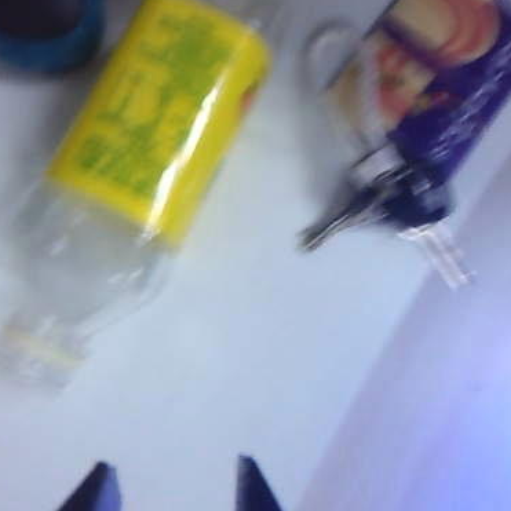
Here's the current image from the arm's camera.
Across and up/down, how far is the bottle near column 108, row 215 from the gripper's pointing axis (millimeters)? Left by 38 mm; down by 22 mm.
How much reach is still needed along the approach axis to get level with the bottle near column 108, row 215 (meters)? 0.126 m.
